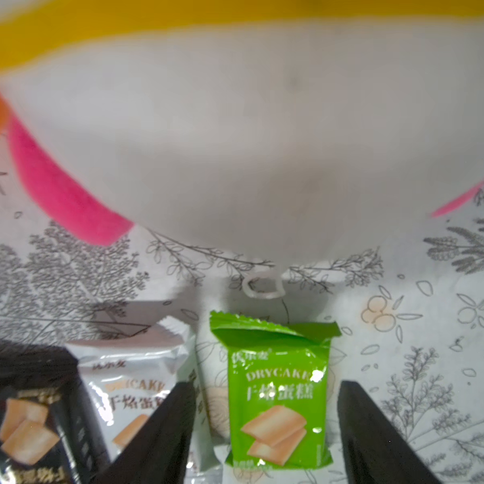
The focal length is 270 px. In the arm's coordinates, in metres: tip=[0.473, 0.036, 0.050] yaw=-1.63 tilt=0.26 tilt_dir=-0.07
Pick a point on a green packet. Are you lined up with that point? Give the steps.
Green packet: pixel (277, 393)
Going straight down, the gripper lands at: (268, 365)
Gap right in the picture ≈ 0.004 m
Gap up in the picture ≈ -0.014 m
Picture right, in the arm's axes = (cos(yaw), sin(yaw)) = (cos(-1.63), sin(-1.63)) = (-0.059, -0.998)
Picture up, in the arm's axes = (-sin(yaw), cos(yaw)) = (0.998, -0.059)
Move = gap right * picture right + gap up * picture up = 0.004 * (-0.059, -0.998) + (-0.014) * (0.998, -0.059) = (-0.014, -0.003) m
Goal = tip + move = (0.473, 0.036) + (-0.014, -0.003) = (0.459, 0.033) m
Length of the move = sqrt((-0.014)^2 + (-0.003)^2) = 0.014 m
Lined up (within 0.02 m)? 0.014 < 0.02, so yes
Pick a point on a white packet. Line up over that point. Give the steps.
White packet: pixel (134, 377)
Going straight down, the gripper lands at: (268, 365)
Gap right in the picture ≈ -0.056 m
Gap up in the picture ≈ -0.006 m
Picture right, in the arm's axes = (cos(yaw), sin(yaw)) = (cos(-1.63), sin(-1.63)) = (-0.059, -0.998)
Picture up, in the arm's axes = (-sin(yaw), cos(yaw)) = (0.998, -0.059)
Move = gap right * picture right + gap up * picture up = -0.056 * (-0.059, -0.998) + (-0.006) * (0.998, -0.059) = (-0.003, 0.056) m
Goal = tip + move = (0.473, 0.036) + (-0.003, 0.056) = (0.470, 0.092) m
Length of the move = sqrt((-0.003)^2 + 0.056^2) = 0.056 m
Lined up before moving (within 0.02 m)? 0.056 >= 0.02, so no
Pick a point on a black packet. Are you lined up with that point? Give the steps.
Black packet: pixel (21, 419)
Going straight down, the gripper lands at: (268, 365)
Gap right in the picture ≈ -0.110 m
Gap up in the picture ≈ -0.030 m
Picture right, in the arm's axes = (cos(yaw), sin(yaw)) = (cos(-1.63), sin(-1.63)) = (-0.059, -0.998)
Picture up, in the arm's axes = (-sin(yaw), cos(yaw)) = (0.998, -0.059)
Move = gap right * picture right + gap up * picture up = -0.110 * (-0.059, -0.998) + (-0.030) * (0.998, -0.059) = (-0.023, 0.112) m
Goal = tip + move = (0.473, 0.036) + (-0.023, 0.112) = (0.450, 0.148) m
Length of the move = sqrt((-0.023)^2 + 0.112^2) = 0.114 m
Lined up (within 0.02 m)? 0.114 >= 0.02, so no
